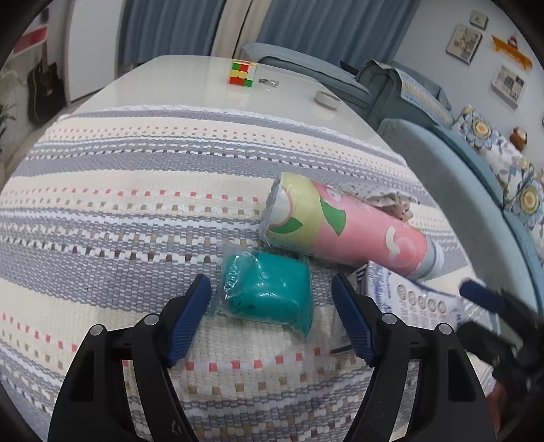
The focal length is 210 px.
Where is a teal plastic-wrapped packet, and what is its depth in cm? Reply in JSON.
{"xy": [267, 296], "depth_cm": 10.3}
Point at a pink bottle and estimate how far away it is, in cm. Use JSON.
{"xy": [350, 228], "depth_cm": 12.5}
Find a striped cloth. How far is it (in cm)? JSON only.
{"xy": [136, 211], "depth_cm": 13.7}
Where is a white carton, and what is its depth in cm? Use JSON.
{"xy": [418, 303], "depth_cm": 11.1}
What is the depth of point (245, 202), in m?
0.17
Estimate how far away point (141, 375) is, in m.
0.04
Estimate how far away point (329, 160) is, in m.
0.27
